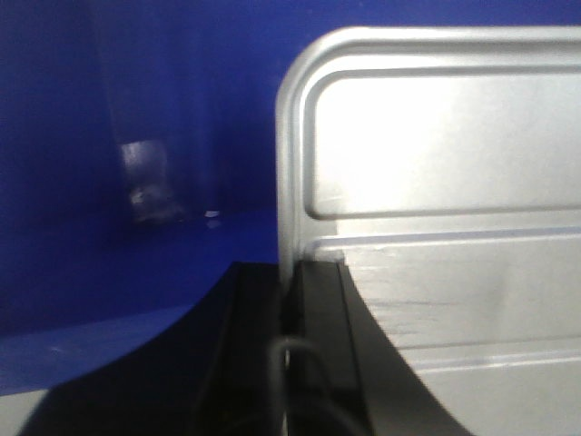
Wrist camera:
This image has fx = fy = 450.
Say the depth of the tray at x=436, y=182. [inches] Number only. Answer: 4.7
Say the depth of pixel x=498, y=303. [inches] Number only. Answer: 5.5
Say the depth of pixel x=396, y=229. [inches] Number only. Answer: 4.9
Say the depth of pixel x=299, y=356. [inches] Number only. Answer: 3.0
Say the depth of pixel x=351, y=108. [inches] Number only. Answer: 4.5
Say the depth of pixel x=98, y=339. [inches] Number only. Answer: 6.6
